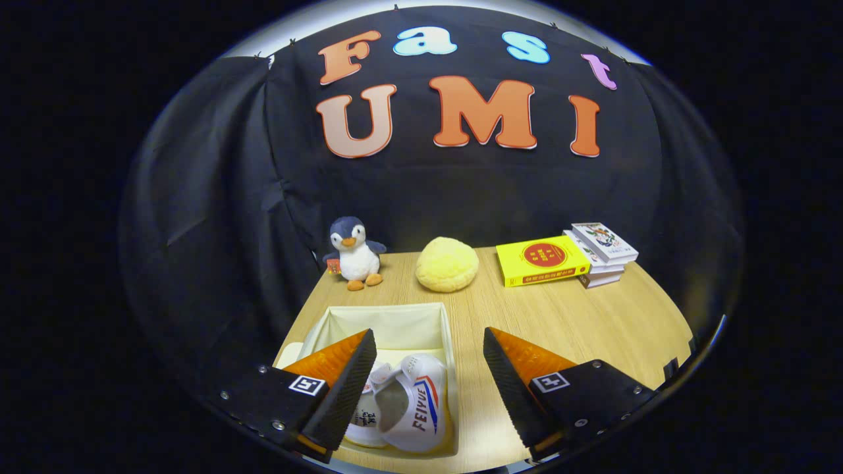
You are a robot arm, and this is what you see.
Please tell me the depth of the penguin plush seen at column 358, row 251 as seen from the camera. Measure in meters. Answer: 0.58 meters
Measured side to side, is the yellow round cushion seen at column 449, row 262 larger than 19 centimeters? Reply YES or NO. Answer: NO
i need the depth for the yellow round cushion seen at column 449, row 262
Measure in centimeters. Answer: 53 centimeters
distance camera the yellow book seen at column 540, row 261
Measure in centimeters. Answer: 58 centimeters
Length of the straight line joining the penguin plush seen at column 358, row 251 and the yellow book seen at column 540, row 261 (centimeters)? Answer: 53 centimeters
